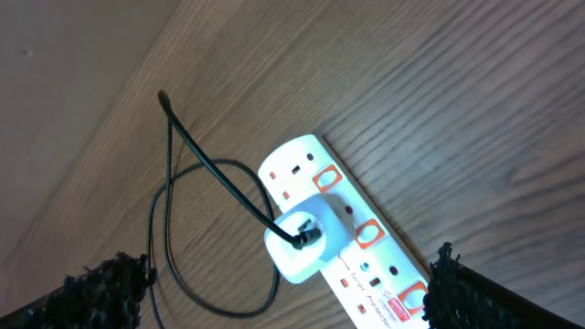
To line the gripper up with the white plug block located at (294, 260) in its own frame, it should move 0.1 inches right and 3.4 inches down.
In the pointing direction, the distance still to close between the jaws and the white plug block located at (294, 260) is 3.9 inches.
